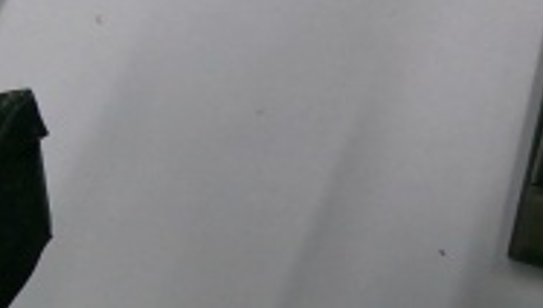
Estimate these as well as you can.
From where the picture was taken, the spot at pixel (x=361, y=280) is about 5.7 in away.
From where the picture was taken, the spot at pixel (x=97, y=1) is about 6.9 in away.
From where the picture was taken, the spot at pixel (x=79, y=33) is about 6.9 in away.
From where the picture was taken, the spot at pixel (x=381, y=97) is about 6.0 in away.
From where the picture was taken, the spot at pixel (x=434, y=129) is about 5.9 in away.
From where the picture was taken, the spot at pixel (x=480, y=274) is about 5.5 in away.
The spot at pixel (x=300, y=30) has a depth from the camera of 6.4 in.
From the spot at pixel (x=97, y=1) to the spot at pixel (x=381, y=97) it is 3.3 in.
